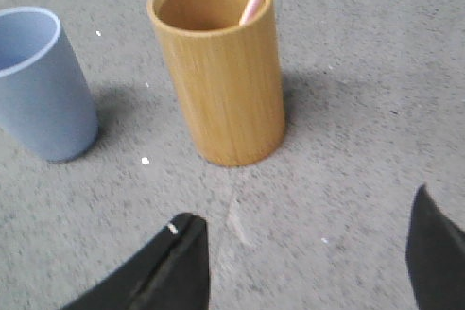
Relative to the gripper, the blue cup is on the left.
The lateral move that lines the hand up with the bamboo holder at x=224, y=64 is 4.9 cm to the left.
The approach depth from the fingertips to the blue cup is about 21.7 cm.
